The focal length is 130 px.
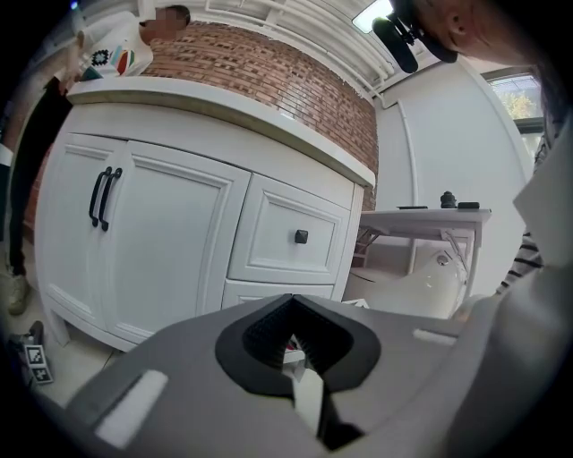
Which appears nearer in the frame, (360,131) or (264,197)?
(264,197)

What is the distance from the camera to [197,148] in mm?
214

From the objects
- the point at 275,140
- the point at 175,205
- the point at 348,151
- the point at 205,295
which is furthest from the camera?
the point at 348,151

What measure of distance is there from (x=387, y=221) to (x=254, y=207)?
663mm

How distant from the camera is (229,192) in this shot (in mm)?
246

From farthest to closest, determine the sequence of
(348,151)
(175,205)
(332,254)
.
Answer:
(348,151) > (332,254) > (175,205)

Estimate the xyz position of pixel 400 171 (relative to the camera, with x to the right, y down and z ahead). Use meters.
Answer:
(1.068, -0.538, 1.005)

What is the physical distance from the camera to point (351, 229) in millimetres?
385

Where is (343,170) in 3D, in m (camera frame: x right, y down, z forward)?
(0.154, -0.160, 0.342)

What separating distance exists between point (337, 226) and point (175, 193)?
38.8cm

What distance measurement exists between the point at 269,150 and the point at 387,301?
0.810 m

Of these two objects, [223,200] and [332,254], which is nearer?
[223,200]

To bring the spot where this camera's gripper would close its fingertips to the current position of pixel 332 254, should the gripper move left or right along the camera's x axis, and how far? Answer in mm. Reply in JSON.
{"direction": "right", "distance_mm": 116}

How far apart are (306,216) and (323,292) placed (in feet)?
0.736

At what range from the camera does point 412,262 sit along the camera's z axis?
0.774m

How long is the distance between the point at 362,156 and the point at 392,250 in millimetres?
883

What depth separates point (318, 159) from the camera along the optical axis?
0.321m

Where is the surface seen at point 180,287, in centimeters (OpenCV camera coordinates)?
(-21.0, 11.7, 21.1)

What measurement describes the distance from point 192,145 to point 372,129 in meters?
1.786

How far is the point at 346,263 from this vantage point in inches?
15.21

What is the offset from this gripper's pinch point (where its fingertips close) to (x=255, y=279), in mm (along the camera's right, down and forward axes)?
(-77, 58, 166)

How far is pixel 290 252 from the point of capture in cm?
31.1

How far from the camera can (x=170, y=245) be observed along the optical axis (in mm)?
205

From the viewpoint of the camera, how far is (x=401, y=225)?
593mm

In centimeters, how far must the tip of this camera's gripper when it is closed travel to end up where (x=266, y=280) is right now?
19.6

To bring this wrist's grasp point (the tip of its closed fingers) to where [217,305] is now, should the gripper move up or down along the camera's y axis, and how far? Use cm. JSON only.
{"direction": "down", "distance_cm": 10.9}

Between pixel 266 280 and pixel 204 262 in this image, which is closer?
pixel 204 262
